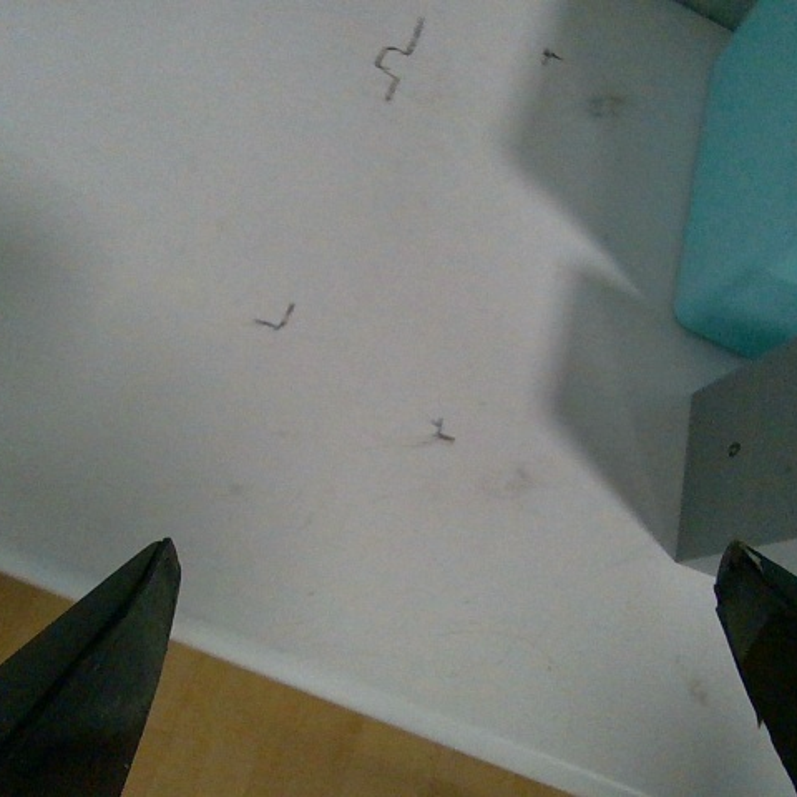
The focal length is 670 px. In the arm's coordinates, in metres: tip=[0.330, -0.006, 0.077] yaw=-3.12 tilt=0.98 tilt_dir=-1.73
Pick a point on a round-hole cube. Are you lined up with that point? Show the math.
Round-hole cube: at (791, 480)
Spot straight below the gripper: (276, 646)
Gap right in the picture: about 0.179 m
Gap up in the picture: about 0.058 m
Picture right, in the arm's axes = (cos(yaw), sin(yaw)) = (cos(-3.12), sin(-3.12)) = (-1.000, -0.022)
Picture up, in the arm's axes = (-sin(yaw), cos(yaw)) = (0.022, -1.000)
Move = gap right * picture right + gap up * picture up = 0.179 * (-1.000, -0.022) + 0.058 * (0.022, -1.000) = (-0.178, -0.062) m
Goal = tip + move = (0.330, -0.006) + (-0.178, -0.062) = (0.152, -0.068) m
Distance to move = sqrt((-0.178)^2 + (-0.062)^2) = 0.188 m
Lined up (within 0.02 m)? 0.188 >= 0.02, so no
